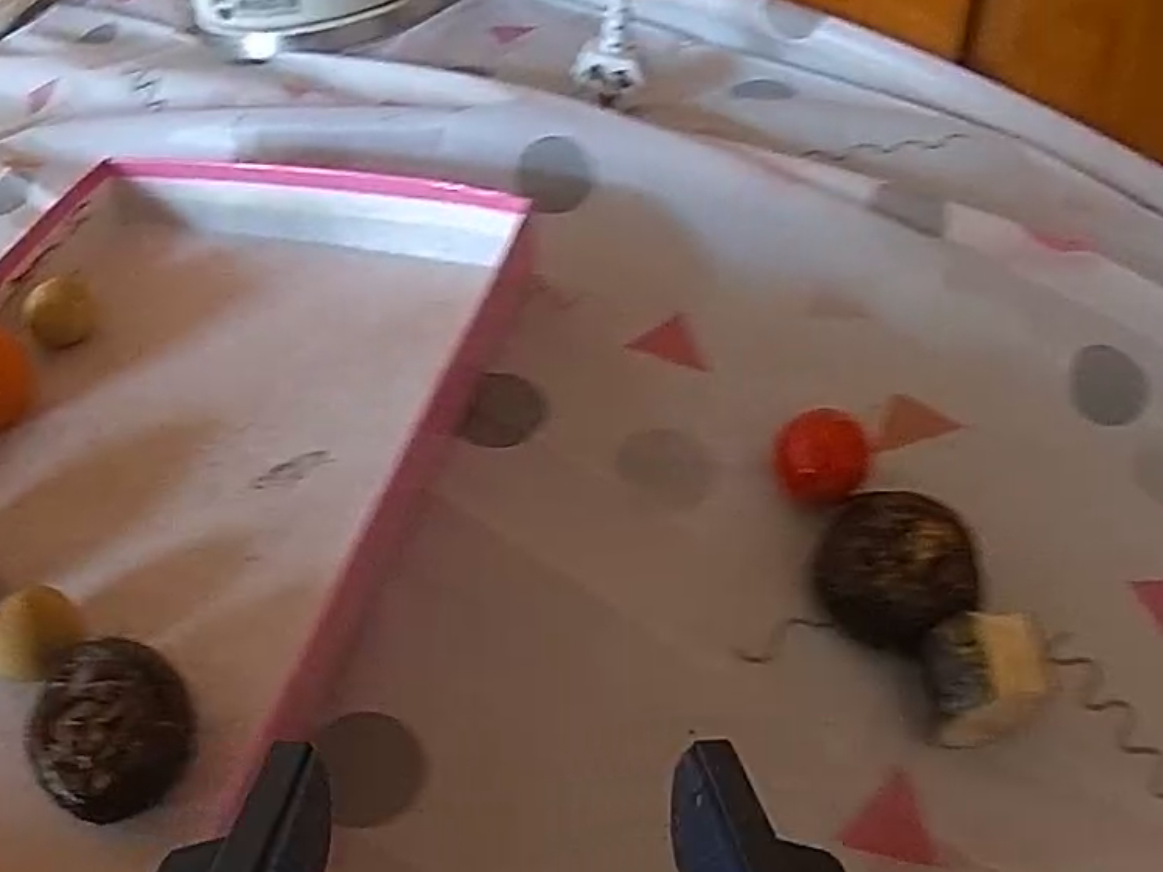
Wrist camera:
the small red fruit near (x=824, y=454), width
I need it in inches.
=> 1.1
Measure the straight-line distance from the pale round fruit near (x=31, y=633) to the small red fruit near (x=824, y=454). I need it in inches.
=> 8.6
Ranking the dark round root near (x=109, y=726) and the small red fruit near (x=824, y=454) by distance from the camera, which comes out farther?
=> small red fruit
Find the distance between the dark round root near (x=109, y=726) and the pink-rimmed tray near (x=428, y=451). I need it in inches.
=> 4.4
